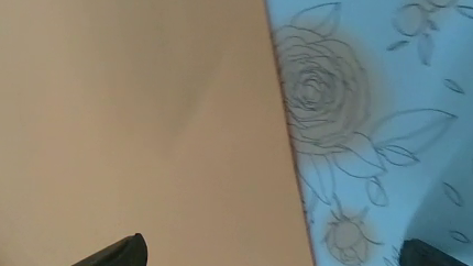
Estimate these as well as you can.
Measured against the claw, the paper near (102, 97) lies left.
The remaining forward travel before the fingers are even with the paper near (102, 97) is 7 centimeters.
